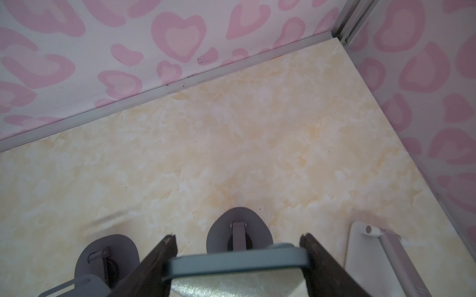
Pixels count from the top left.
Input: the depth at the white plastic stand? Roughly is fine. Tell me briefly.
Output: Depth: 21 centimeters.
